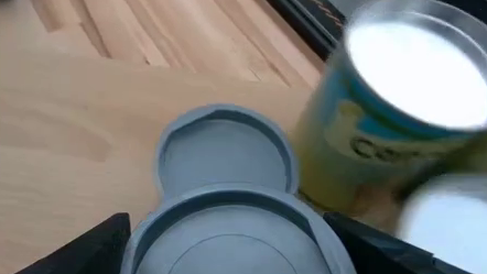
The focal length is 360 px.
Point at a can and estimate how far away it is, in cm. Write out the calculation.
Position in the image: (418, 89)
Opposite edges: (348, 27), (431, 163)
Apparent size = √((431 − 348)² + (163 − 27)²) = 159 px
Actual size ≈ 6.6 cm
Distance from the camera = focal length × actual size ÷ apparent size = 360 × 6.6 ÷ 159 = 14.9 cm
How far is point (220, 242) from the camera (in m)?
0.097
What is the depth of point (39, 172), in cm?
21.5
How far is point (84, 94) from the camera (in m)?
0.241
